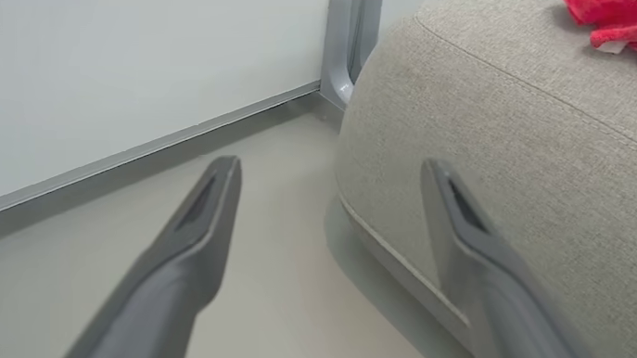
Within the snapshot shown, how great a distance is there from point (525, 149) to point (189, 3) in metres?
0.40

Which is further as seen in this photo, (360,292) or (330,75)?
(330,75)

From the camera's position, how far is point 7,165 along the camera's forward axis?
49.0 centimetres

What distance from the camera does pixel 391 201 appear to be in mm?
436

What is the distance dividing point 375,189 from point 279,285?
18.9 cm

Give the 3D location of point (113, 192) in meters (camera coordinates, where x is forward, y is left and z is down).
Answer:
(0.627, 0.282, 0.017)

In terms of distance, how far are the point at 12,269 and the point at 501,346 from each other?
1.979 ft

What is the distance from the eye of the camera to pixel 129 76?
521mm

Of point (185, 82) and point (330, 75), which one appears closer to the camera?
point (185, 82)

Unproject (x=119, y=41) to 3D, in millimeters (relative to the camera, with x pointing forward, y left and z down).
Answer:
(487, 219, -153)

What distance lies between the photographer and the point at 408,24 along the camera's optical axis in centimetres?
40.1

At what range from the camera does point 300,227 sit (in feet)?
2.04

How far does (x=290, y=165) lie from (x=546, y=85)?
439mm

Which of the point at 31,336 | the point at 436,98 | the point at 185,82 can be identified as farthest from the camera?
the point at 185,82

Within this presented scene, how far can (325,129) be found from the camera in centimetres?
77.9

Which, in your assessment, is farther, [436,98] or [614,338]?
[436,98]

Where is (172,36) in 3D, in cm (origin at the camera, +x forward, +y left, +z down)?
(52.7, 17.2, -17.1)

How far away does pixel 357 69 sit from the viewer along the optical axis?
775mm

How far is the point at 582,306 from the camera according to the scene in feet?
1.04

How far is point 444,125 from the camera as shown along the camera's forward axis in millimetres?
362

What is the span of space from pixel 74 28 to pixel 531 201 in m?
0.45

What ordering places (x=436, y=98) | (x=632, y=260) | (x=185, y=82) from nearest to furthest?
(x=632, y=260)
(x=436, y=98)
(x=185, y=82)

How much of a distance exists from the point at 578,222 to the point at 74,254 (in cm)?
53.5
